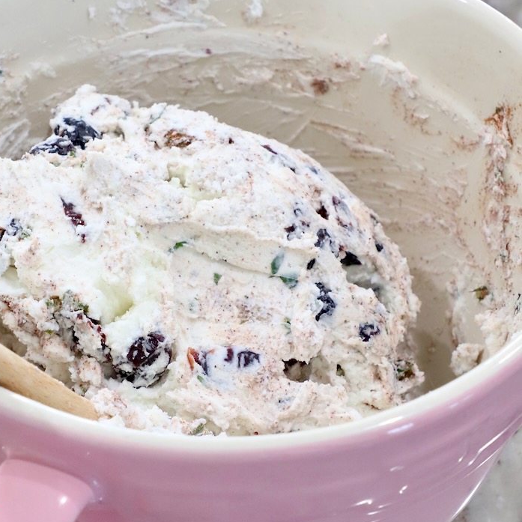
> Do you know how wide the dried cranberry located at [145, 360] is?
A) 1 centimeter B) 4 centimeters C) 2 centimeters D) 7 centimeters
A) 1 centimeter
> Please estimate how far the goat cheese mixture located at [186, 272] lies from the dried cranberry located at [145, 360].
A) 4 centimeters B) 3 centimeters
B) 3 centimeters
